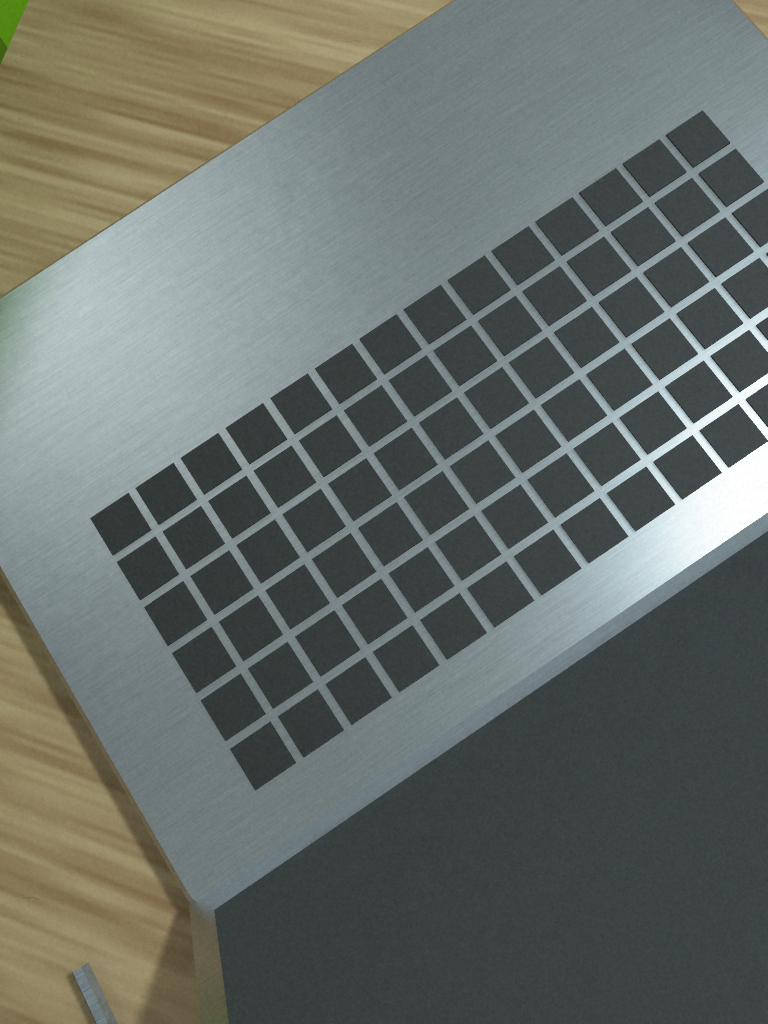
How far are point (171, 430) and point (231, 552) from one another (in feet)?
0.164

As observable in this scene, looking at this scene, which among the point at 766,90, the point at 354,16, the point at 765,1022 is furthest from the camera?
the point at 354,16

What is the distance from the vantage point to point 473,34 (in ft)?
1.321

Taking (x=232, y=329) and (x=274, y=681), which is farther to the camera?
(x=232, y=329)

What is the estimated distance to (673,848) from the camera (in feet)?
0.848

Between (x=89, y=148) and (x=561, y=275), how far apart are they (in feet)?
0.636

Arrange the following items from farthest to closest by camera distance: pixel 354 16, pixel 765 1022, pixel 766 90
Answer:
pixel 354 16 → pixel 766 90 → pixel 765 1022

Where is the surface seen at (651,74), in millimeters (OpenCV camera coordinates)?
(98, -160, 392)

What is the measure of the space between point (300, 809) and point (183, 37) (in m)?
0.302

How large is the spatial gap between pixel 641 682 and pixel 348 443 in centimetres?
12.8

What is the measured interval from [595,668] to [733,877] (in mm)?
99

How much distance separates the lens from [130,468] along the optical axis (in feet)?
1.247

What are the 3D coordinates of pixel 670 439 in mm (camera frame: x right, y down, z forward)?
(97, -25, 363)

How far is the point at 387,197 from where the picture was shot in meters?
0.392

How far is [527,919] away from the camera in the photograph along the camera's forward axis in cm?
26.5

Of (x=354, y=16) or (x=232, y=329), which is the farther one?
(x=354, y=16)

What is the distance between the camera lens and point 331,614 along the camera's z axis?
0.361 metres

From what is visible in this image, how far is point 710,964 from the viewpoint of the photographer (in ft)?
0.746

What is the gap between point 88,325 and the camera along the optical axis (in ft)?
1.291

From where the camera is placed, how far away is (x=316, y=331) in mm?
384

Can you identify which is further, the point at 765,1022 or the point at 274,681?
the point at 274,681

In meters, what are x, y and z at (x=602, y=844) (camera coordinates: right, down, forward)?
(0.055, 0.084, 0.272)

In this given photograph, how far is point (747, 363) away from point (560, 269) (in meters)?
0.072
